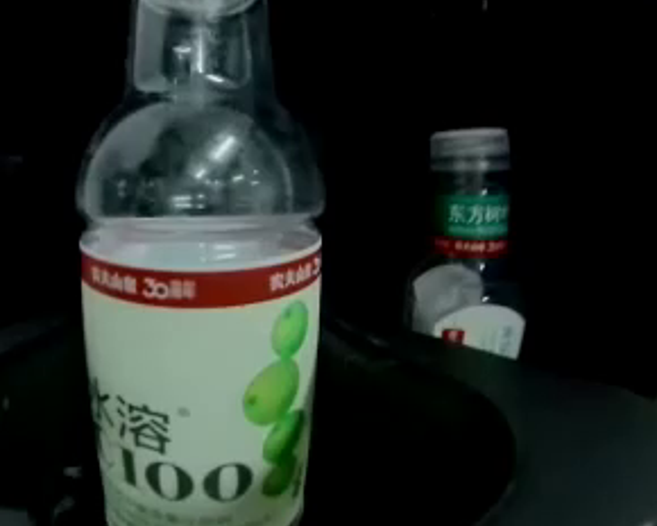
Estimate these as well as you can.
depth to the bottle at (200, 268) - 5.8 cm
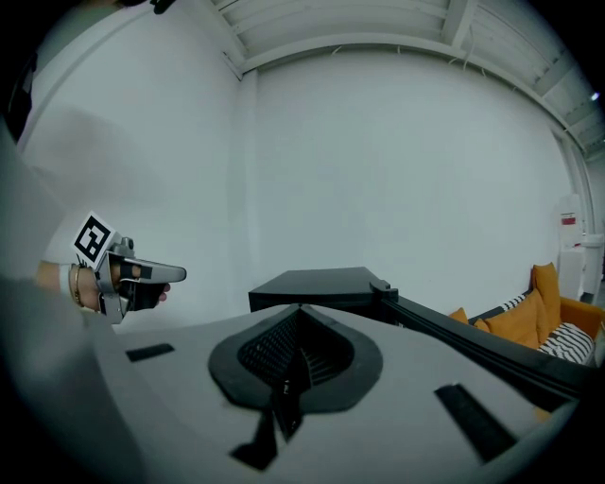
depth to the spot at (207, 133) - 59.9 cm
